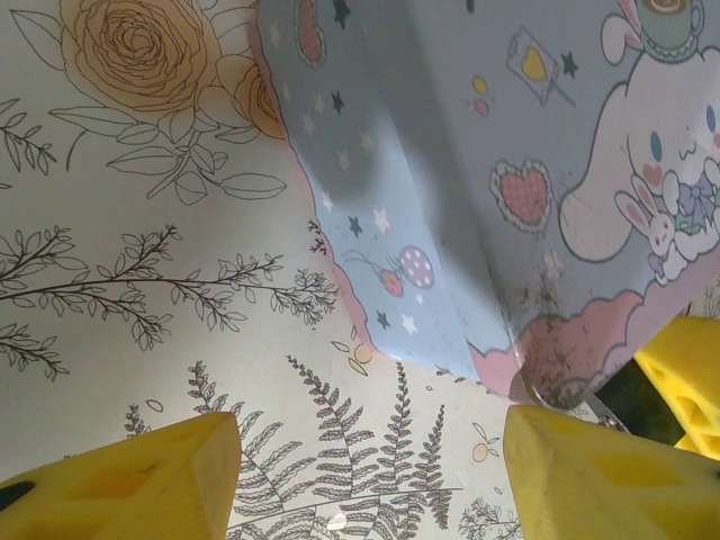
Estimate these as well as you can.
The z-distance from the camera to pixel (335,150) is 118 mm.
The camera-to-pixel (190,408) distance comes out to 127 mm.
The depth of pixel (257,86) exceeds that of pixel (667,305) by 20 mm.
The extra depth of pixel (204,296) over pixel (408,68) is 46 mm.
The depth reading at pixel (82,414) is 114 mm.
